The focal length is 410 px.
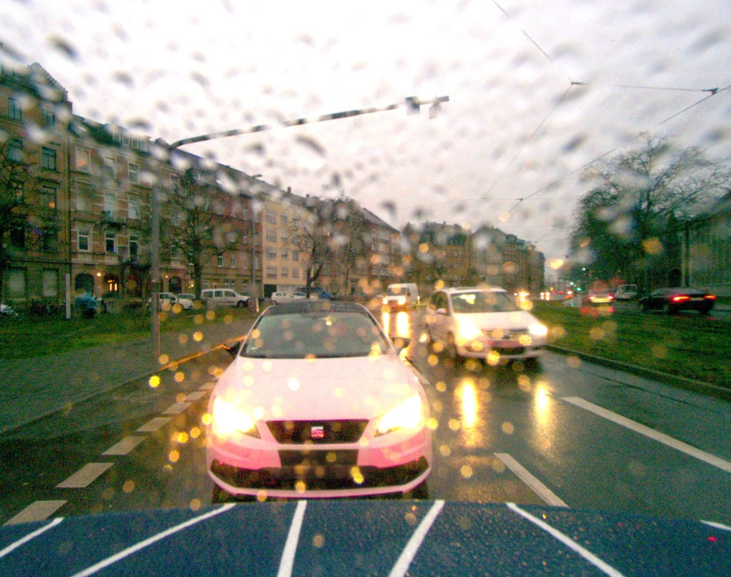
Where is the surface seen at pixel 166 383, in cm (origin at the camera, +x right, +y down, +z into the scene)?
(-394, 187, 744)

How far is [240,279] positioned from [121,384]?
154 feet

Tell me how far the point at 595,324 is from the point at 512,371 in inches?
451

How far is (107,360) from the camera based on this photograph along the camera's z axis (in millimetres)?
9007

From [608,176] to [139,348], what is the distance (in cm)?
5211

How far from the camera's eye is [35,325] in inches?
651

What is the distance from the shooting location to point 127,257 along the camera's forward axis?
36790mm

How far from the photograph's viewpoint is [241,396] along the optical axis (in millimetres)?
3144

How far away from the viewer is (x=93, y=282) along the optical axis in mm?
34724

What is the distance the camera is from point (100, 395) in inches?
251

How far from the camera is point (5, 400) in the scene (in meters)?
5.62

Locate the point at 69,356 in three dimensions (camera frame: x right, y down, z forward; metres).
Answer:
(-7.77, 1.76, 9.51)

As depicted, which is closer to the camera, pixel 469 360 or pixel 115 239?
pixel 469 360

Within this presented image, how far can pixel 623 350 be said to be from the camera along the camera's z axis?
10912 mm

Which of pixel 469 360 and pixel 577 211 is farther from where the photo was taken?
pixel 577 211

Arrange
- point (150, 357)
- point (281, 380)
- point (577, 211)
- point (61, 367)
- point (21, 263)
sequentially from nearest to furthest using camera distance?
point (281, 380) → point (61, 367) → point (150, 357) → point (21, 263) → point (577, 211)

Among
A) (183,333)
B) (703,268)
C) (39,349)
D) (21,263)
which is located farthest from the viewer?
(703,268)

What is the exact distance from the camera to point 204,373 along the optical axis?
858 cm

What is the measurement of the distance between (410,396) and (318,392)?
0.78 meters

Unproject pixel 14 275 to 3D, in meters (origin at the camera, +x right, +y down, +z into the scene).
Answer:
(-28.30, -1.05, 28.67)

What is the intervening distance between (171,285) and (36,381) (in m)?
38.8

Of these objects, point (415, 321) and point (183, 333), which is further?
point (415, 321)

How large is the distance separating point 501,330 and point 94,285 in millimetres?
38069
